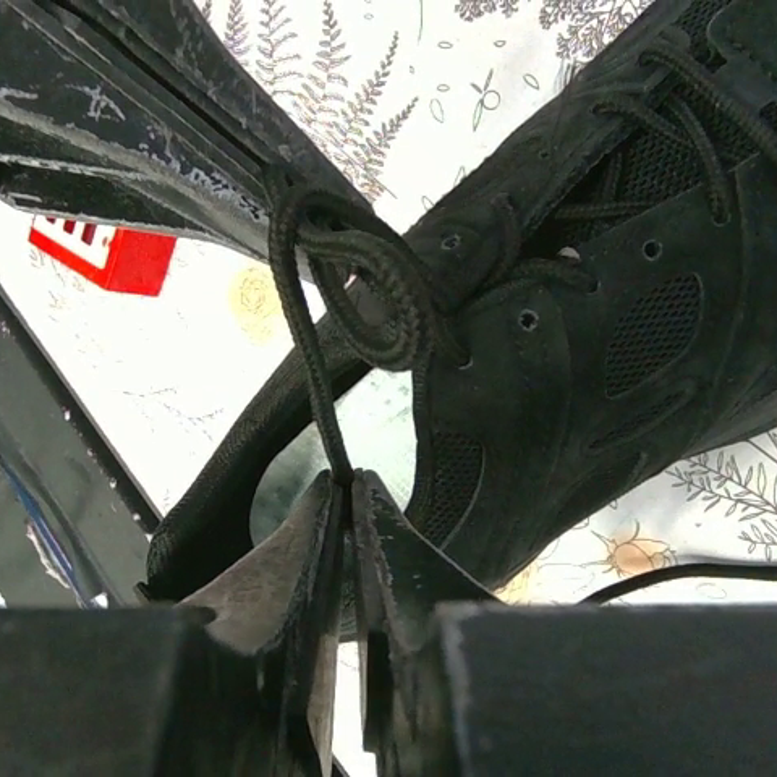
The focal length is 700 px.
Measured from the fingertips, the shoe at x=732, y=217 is 10 cm away.
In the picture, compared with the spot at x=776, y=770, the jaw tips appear higher.
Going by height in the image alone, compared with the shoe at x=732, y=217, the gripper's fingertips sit lower.
